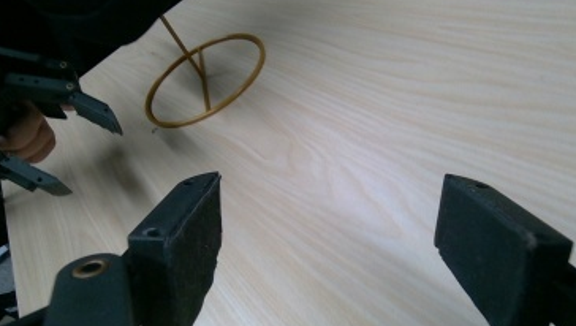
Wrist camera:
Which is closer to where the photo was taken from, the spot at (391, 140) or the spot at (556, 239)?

the spot at (556, 239)

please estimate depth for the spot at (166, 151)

0.350 m

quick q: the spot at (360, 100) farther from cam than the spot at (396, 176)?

yes

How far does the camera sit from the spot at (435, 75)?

0.271 m

